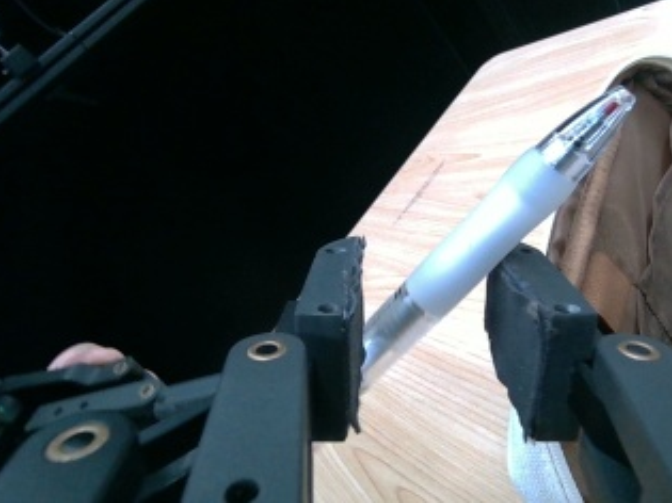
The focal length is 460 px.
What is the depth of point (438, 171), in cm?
48.3
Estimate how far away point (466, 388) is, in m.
0.274
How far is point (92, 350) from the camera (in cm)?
17.1
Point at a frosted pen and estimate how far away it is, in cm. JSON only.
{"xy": [540, 177], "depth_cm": 8.3}
